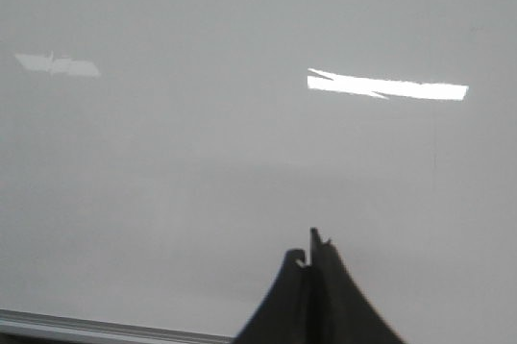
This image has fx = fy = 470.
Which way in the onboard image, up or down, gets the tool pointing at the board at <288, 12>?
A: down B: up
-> B
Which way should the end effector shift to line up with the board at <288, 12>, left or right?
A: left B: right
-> A
